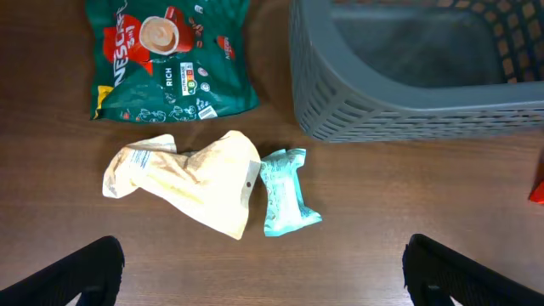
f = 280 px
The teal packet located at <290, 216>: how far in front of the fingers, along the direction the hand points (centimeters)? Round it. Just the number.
23
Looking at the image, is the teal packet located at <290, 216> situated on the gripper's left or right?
right
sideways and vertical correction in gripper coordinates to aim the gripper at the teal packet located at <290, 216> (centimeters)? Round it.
2 to the right; 17 down
